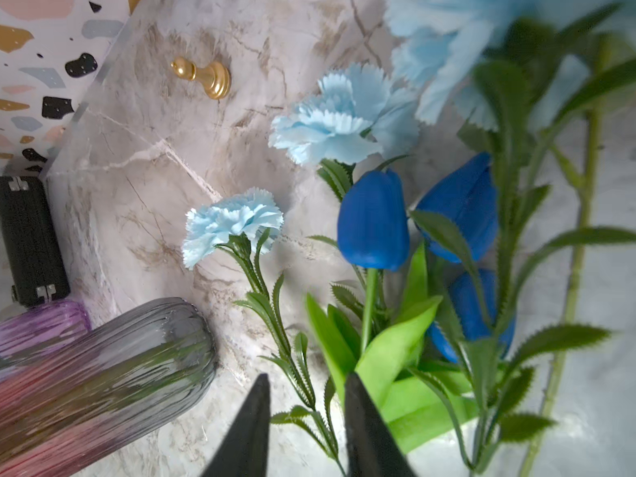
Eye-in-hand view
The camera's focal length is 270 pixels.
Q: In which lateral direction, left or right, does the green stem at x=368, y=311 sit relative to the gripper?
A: right
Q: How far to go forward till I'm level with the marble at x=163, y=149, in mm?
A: 214 mm
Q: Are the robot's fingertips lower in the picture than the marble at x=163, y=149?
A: yes
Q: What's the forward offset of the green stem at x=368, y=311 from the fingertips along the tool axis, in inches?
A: 1.7 in
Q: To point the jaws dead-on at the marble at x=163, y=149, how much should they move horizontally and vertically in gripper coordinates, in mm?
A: left 146 mm / up 35 mm
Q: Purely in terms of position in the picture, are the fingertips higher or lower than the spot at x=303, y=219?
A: lower
